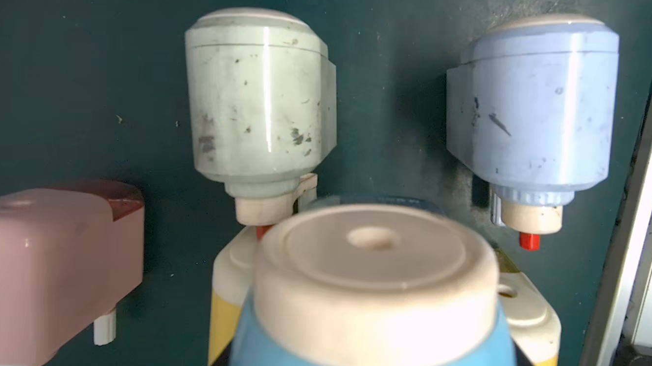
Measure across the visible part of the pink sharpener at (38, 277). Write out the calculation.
Real size ≈ 8.0 cm
Edge pixels: (25, 190), (50, 358)
Apparent size = √((50 - 25)² + (358 - 190)²) = 170 px
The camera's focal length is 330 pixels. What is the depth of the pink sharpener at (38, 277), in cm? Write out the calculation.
Distance from the camera = focal length × real size / apparent size = 330 × 8.0 / 170 = 15.5 cm
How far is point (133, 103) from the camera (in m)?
0.213
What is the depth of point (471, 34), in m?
0.203
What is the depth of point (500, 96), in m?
0.129
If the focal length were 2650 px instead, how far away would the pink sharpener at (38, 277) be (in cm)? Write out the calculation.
Distance from the camera = focal length × real size / apparent size = 2650 × 8.0 / 170 = 124.7 cm
